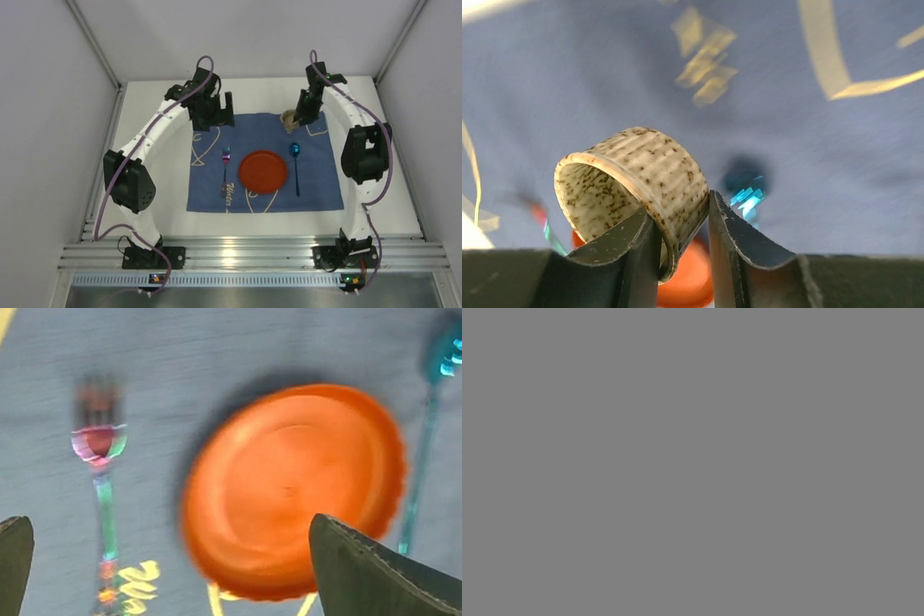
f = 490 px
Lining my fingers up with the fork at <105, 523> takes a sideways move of 0.043 m left.
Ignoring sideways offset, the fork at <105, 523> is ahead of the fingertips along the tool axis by 0.100 m.
